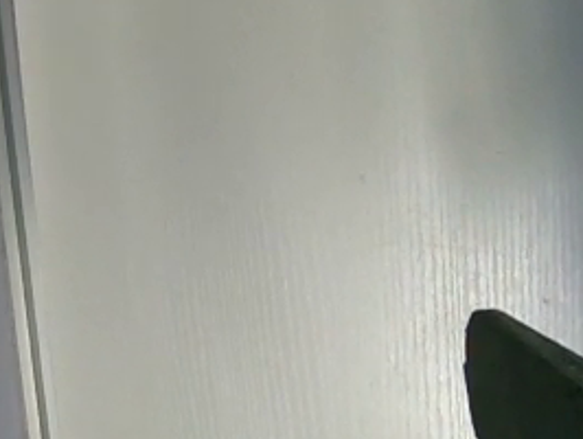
line length the surface at (549,9) to the surface at (564,23) (millimeters): 8
nearer to lens (the surface at (134,216) / the surface at (478,330)): surface at (478,330)
camera depth of the surface at (544,16) (millimeters): 360
